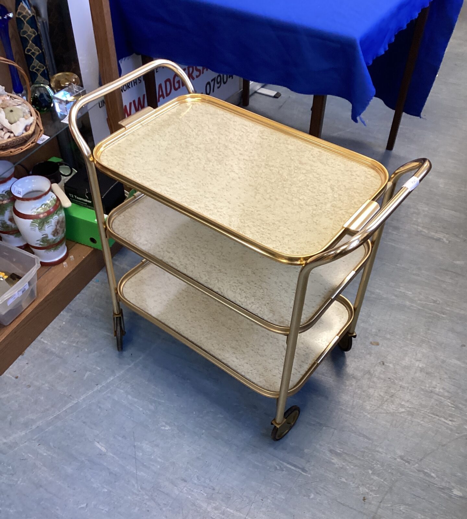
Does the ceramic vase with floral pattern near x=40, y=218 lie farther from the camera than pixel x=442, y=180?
No

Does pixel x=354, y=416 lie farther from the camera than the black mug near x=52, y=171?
No

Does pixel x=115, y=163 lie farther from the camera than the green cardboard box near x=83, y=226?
No

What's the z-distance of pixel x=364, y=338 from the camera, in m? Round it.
1.9 meters from the camera.

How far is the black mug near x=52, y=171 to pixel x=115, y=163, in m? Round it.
About 0.6 meters apart.

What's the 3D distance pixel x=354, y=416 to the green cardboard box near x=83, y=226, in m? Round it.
Approximately 0.9 meters.

